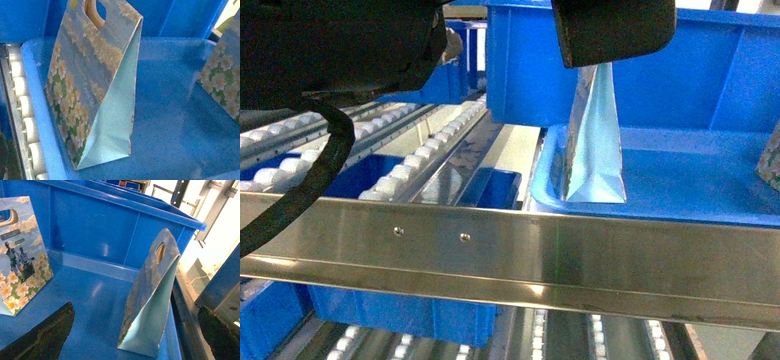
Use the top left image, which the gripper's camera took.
Need the left-right offset of the flower gift bag at (93, 70) wrt the fingertips. Answer in centimeters. -> 1.9 cm left
how much further forward from the gripper tips to the flower gift bag at (93, 70)
Answer in centimeters. -> about 14.0 cm
